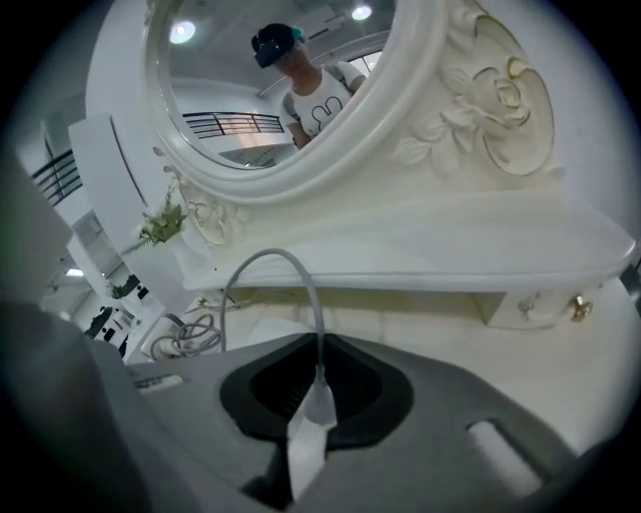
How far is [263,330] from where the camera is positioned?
174 mm

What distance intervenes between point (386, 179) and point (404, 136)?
5.1 centimetres

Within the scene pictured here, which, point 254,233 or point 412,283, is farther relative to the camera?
point 254,233

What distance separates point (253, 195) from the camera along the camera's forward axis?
21.2 centimetres

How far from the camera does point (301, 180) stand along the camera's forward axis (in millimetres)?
176

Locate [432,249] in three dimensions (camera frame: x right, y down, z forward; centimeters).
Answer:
(7.8, -0.5, 9.4)

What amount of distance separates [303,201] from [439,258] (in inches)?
6.99

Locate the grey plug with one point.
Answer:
(318, 401)

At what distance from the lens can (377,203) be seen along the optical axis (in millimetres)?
176

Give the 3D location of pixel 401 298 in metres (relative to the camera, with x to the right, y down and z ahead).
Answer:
(0.098, 0.051, 0.172)

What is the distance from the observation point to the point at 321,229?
216mm

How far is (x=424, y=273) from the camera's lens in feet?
0.27

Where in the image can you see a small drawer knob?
(578, 309)

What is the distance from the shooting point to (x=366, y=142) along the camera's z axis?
0.13 meters

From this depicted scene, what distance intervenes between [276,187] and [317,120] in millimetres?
489

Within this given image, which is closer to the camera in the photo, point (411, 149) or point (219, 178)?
point (411, 149)

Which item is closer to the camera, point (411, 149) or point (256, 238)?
point (411, 149)

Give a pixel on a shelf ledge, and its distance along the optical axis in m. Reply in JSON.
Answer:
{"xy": [452, 250], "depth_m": 0.086}

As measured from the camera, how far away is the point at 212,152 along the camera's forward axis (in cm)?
22.9

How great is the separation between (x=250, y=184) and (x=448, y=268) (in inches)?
9.74
